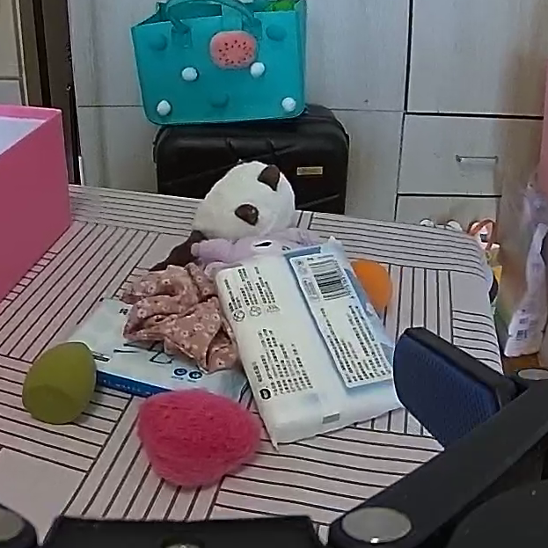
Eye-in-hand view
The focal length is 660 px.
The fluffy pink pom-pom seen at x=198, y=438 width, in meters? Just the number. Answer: 0.062
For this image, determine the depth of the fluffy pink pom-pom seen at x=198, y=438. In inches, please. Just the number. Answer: 12.4
